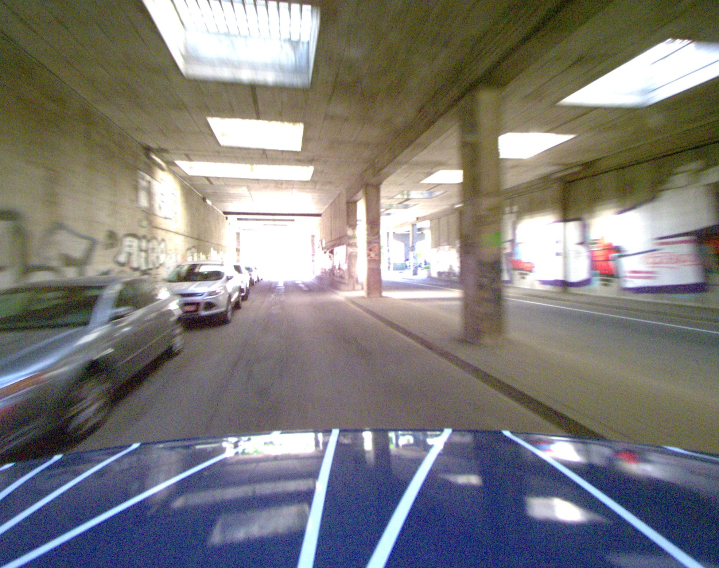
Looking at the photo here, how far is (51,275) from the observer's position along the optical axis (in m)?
5.55

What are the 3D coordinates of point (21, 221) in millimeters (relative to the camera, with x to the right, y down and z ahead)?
(-5400, -999, 4847)

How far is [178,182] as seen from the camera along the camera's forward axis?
12.8 meters

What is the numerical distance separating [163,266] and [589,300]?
1516cm

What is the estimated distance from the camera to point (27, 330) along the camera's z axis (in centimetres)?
382

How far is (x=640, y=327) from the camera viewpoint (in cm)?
862

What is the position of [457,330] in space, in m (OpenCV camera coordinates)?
(2.10, 0.99, 7.54)

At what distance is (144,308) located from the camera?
15.2 ft

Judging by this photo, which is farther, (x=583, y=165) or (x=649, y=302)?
(x=583, y=165)

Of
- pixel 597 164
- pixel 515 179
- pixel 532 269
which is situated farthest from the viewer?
pixel 532 269

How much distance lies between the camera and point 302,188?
47.8 ft

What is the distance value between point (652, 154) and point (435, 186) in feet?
23.0

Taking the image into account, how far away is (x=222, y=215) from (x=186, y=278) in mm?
14322

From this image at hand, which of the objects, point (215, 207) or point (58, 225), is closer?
point (58, 225)

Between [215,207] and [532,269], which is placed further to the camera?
[215,207]

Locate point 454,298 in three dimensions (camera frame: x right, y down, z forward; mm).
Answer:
(3970, 552, 14631)

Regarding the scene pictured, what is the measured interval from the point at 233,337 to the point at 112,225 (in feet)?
13.5

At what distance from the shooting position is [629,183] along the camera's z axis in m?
11.6

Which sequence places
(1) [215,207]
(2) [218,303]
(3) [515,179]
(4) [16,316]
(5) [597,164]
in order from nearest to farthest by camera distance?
(4) [16,316], (2) [218,303], (5) [597,164], (3) [515,179], (1) [215,207]

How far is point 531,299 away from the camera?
14315mm

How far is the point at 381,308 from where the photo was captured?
10693 mm

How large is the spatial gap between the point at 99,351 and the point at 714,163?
14149 millimetres

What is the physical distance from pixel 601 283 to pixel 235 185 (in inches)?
579
